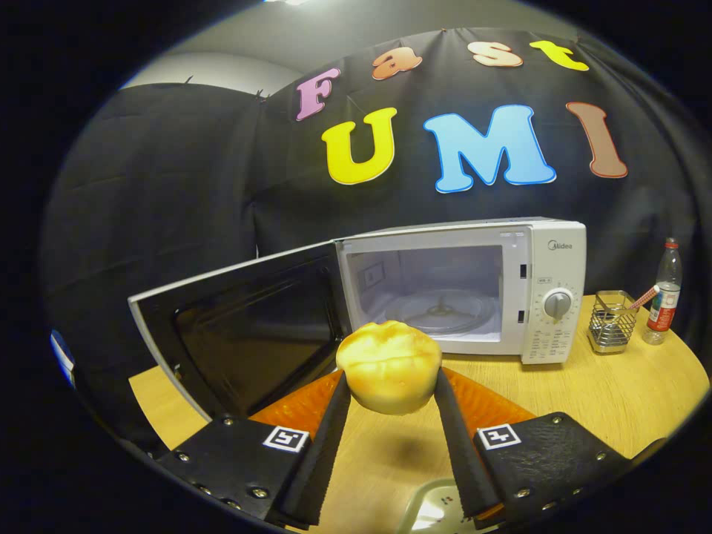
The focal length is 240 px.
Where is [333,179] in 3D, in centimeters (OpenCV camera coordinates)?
(-8.9, -35.7, 81.3)

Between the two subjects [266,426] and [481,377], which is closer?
[266,426]

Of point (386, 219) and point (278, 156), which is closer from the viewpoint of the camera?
point (386, 219)

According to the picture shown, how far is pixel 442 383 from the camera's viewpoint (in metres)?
0.111

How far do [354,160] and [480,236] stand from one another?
614 millimetres

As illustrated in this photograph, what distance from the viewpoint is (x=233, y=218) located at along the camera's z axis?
0.960 m

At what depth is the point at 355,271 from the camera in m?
0.462

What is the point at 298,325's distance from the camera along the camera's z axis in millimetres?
342

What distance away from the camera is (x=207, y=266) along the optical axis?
865 millimetres

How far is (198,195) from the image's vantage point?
81.2 centimetres

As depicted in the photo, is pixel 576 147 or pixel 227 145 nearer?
pixel 576 147

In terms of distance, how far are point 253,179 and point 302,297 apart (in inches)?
36.81

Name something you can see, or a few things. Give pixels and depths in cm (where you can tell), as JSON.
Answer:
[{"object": "wire-mesh holder", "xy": [611, 321]}, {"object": "white microwave", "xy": [556, 259], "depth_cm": 22.5}, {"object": "yellow muffin-like bun", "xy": [390, 366], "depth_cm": 11.6}, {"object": "red label", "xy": [664, 294]}, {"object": "glass turntable", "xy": [441, 307]}, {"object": "wooden table", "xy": [601, 392]}]

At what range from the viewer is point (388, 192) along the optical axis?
716mm

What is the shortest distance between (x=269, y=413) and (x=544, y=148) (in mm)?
766

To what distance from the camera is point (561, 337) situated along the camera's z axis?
0.771 ft

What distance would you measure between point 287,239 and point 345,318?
0.641 meters

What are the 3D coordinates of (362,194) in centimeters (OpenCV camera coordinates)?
(1.5, -27.1, 76.6)
